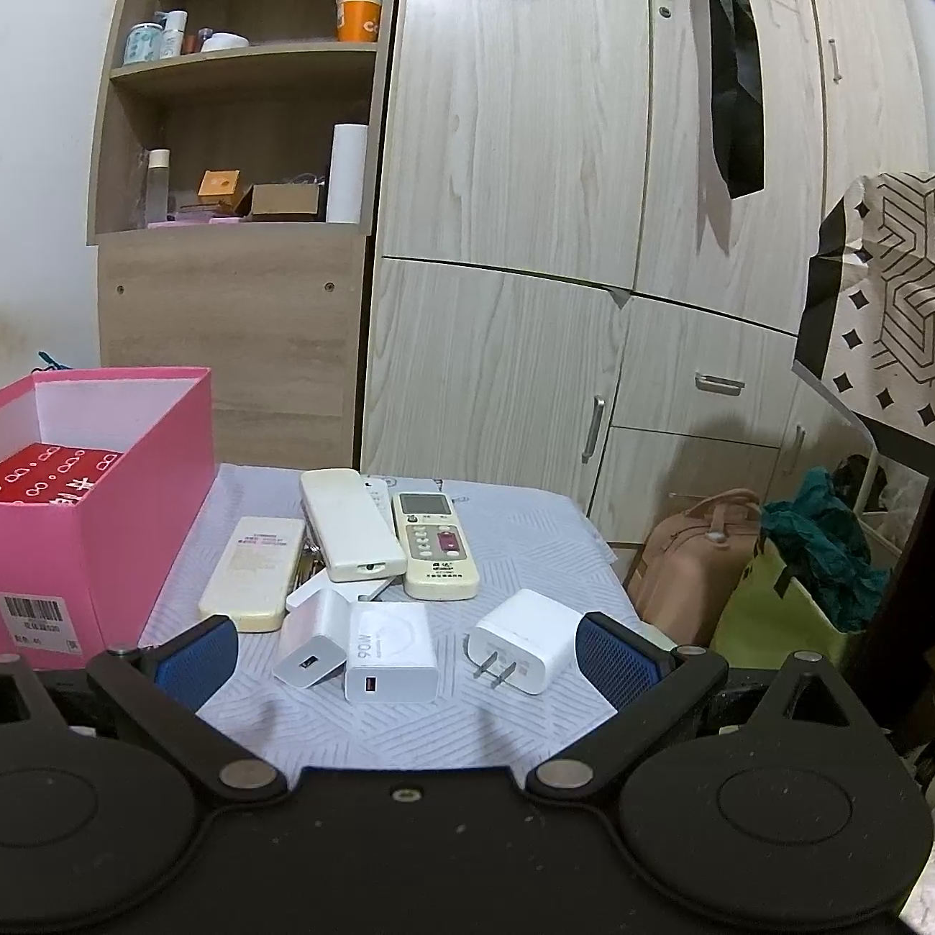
How wide does the white cube-shaped plug adapter at 522,641 measure in inches?
2.2 inches

Where along the depth axis is the cream remote at 442,569, counting from the camera in inches?
14.3 inches

How far is the pink box from me, looking through this camera in inches?
8.9 inches

